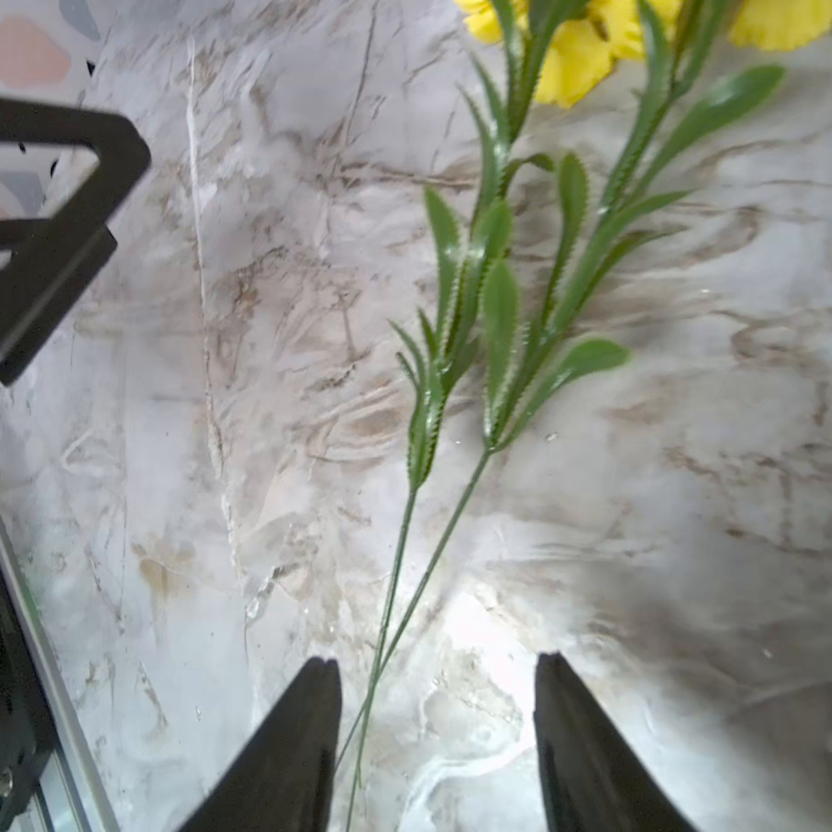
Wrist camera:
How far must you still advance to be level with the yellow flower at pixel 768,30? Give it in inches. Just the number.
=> 4.2
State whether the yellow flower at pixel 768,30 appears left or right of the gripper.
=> right
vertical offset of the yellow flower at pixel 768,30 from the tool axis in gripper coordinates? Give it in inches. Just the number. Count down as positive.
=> -4.7
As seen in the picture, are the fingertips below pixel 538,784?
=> no
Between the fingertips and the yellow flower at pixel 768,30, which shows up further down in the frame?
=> the fingertips
